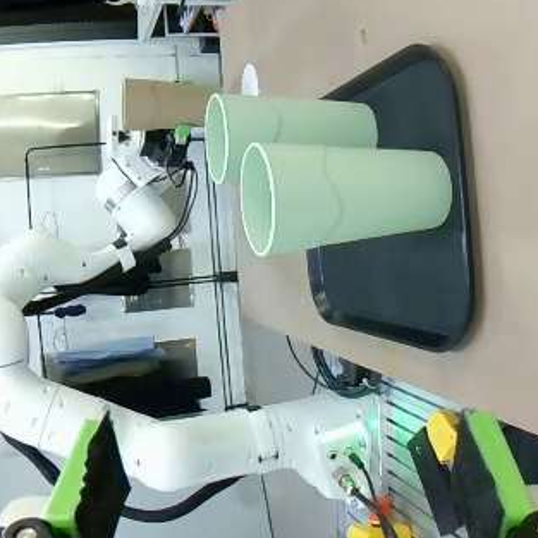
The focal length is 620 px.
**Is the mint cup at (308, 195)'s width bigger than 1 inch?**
Yep.

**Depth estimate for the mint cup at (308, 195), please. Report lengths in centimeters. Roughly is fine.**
45

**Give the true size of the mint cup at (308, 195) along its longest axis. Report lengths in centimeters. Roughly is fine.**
17

